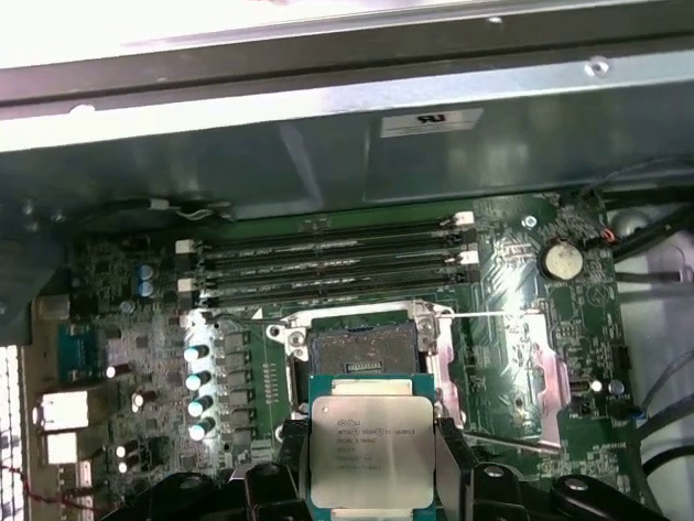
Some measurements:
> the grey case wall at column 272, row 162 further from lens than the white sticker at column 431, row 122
yes
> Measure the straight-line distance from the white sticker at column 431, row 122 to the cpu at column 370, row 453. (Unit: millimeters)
around 111 mm
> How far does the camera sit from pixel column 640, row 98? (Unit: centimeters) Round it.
around 13 cm
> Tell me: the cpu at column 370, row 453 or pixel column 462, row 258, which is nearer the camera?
the cpu at column 370, row 453
